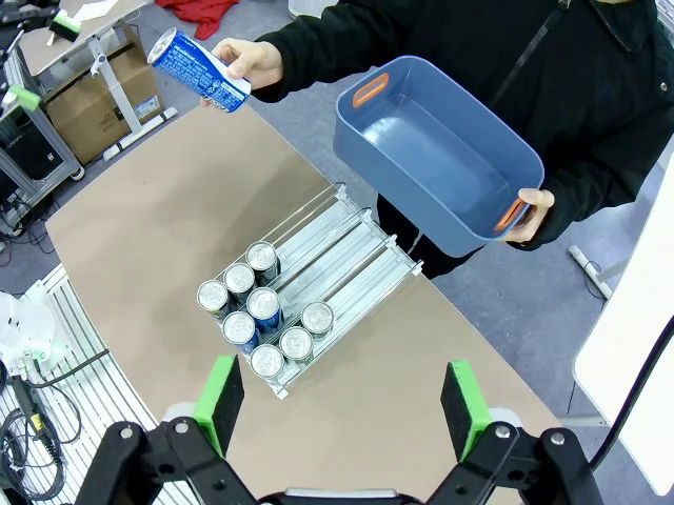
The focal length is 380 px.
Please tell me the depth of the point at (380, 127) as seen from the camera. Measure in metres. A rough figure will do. approx. 0.58 m
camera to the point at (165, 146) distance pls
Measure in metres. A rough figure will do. approx. 0.83 m
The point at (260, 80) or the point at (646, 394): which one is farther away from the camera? the point at (646, 394)
